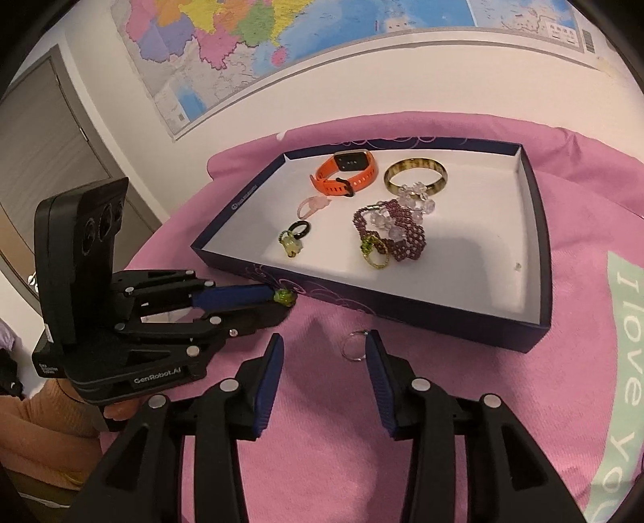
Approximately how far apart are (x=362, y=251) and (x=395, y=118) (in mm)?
211

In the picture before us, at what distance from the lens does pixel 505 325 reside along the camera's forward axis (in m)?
0.086

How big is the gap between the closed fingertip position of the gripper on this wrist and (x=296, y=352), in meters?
0.029

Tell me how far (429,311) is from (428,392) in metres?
0.047

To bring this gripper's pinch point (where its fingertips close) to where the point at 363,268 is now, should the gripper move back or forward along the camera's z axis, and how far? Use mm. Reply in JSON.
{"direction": "forward", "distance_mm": 41}

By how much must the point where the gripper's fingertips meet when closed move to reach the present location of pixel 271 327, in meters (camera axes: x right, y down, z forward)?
(-0.038, -0.001, 0.041)

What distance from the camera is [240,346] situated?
6.64 inches

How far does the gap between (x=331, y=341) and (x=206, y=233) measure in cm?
18.8

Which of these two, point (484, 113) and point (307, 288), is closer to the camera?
point (307, 288)

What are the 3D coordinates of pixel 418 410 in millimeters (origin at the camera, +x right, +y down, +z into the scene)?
(31, 43, 67)

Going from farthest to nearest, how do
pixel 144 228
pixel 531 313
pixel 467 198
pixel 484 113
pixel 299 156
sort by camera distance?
1. pixel 144 228
2. pixel 299 156
3. pixel 484 113
4. pixel 467 198
5. pixel 531 313

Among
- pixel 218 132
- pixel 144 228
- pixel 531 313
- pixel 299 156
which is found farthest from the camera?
pixel 144 228

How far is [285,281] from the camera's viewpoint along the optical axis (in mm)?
167

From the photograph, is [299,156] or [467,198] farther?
[299,156]

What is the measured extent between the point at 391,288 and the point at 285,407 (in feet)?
0.319

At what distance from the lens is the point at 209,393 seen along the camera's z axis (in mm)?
69

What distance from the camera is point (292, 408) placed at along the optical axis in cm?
12.6

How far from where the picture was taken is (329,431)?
0.111 meters

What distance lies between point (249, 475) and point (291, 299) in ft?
0.404

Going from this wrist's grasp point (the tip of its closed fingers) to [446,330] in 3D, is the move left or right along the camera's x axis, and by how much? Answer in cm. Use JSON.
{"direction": "right", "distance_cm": 6.3}

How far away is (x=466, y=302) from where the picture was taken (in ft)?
0.415

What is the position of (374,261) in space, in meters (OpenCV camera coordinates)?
(0.036, -0.012, 0.172)

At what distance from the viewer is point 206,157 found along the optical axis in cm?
56.2

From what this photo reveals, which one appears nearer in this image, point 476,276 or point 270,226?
point 476,276

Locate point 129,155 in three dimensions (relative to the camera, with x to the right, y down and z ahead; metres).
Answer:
(-0.982, -0.623, 0.844)

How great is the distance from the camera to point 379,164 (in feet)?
0.793

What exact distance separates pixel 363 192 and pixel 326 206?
0.039 metres
